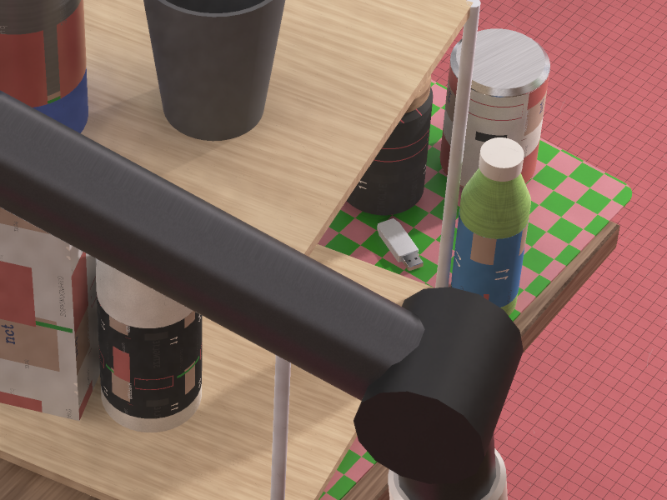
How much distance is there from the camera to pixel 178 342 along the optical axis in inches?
61.71

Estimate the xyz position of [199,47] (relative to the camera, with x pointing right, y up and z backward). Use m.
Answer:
(-0.077, 0.116, -1.363)

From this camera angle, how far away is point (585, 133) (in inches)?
111.05

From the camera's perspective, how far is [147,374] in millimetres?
1581

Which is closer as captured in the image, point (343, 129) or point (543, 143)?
point (343, 129)

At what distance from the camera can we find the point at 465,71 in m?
1.565

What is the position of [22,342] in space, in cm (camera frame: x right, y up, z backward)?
(-20.7, -6.2, -158.4)

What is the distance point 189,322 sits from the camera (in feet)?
5.128

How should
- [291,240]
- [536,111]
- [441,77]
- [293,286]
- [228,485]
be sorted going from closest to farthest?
[293,286]
[291,240]
[228,485]
[536,111]
[441,77]

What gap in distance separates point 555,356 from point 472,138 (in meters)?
0.847

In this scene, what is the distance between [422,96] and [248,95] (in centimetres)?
32.5

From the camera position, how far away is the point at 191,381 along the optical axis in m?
1.609

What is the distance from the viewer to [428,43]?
4.918 feet

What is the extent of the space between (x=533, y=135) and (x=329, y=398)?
27.2cm

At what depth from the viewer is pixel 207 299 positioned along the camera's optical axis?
1.166m

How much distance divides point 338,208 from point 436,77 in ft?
4.890

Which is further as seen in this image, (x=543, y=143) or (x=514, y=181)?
(x=543, y=143)
